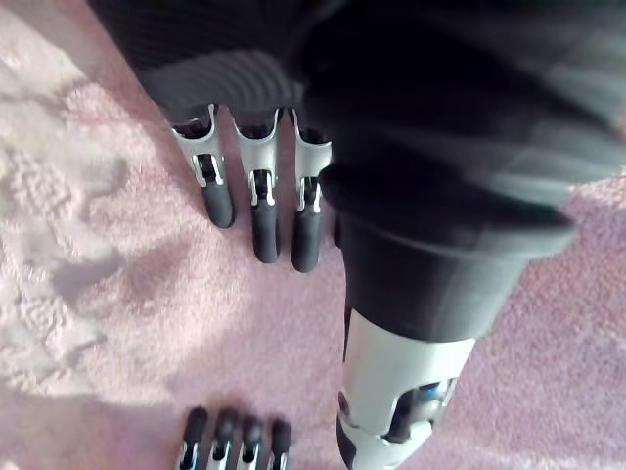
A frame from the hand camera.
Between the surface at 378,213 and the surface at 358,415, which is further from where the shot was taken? the surface at 358,415
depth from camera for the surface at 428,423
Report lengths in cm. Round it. 8 cm
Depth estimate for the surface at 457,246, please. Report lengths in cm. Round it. 6 cm
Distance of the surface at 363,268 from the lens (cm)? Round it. 8 cm
